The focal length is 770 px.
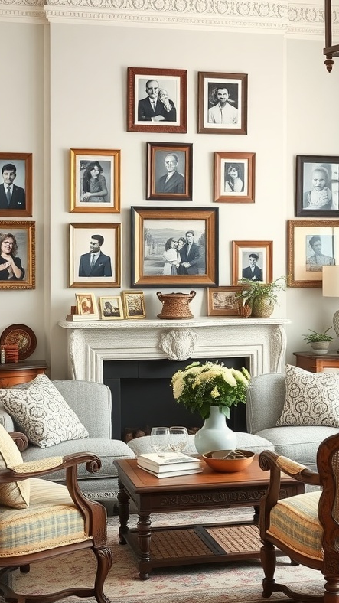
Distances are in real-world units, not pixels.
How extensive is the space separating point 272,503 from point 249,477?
383mm

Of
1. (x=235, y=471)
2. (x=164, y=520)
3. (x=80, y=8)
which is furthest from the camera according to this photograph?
(x=80, y=8)

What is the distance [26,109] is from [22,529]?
13.2 feet

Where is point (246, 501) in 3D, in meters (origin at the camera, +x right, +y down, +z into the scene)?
(0.41, 1.07, 4.13)

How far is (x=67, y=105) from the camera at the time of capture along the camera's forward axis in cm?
635

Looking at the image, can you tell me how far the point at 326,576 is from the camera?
334cm

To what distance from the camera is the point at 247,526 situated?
495 centimetres

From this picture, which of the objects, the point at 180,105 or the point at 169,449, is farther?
the point at 180,105

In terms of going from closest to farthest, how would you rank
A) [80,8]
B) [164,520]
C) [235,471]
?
[235,471] < [164,520] < [80,8]

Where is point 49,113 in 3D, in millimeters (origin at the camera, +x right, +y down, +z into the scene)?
(-1003, -1568, 6384)

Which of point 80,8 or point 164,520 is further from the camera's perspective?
point 80,8

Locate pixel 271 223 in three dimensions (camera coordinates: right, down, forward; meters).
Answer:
(0.89, -0.68, 6.74)

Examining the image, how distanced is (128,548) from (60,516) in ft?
3.81

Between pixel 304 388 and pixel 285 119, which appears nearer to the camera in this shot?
pixel 304 388

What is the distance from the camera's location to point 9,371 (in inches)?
237

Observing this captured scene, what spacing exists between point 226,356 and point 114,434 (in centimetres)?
115

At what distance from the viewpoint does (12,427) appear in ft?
16.5

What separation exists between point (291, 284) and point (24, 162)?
2.57 meters

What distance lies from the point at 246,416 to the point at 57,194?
238 cm

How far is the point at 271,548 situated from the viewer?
3805mm

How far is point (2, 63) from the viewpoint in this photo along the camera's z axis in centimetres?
641

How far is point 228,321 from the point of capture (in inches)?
252

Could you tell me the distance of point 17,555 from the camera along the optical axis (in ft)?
11.3
